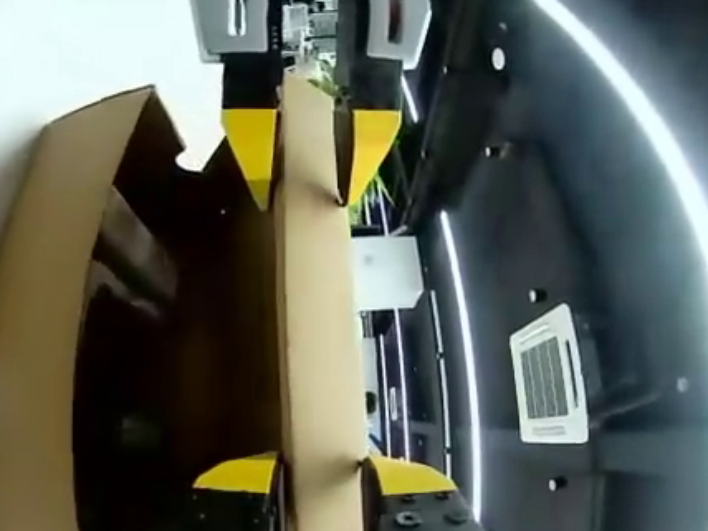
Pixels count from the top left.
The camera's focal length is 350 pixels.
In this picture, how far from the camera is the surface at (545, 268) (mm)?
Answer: 2657 mm
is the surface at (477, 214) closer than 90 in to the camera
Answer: no
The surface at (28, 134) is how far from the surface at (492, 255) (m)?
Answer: 3.704 m
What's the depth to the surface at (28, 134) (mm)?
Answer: 143 mm
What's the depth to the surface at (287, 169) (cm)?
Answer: 15.9 cm
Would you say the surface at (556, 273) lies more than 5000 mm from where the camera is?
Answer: no
